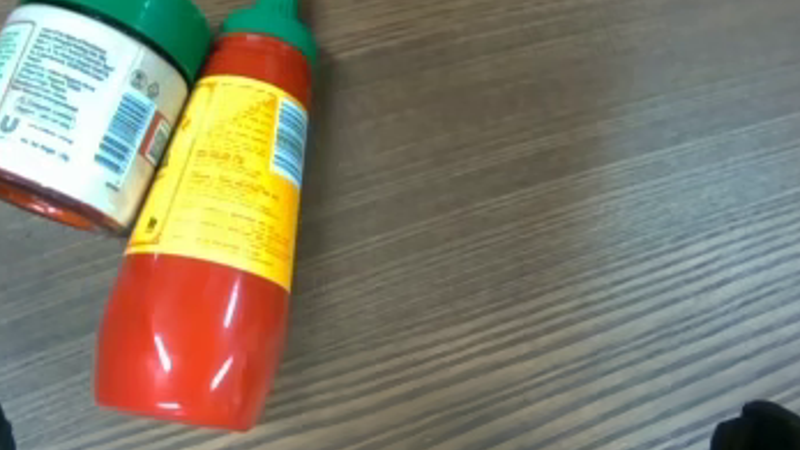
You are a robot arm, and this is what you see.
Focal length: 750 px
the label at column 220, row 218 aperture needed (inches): 1.9
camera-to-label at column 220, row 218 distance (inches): 9.7
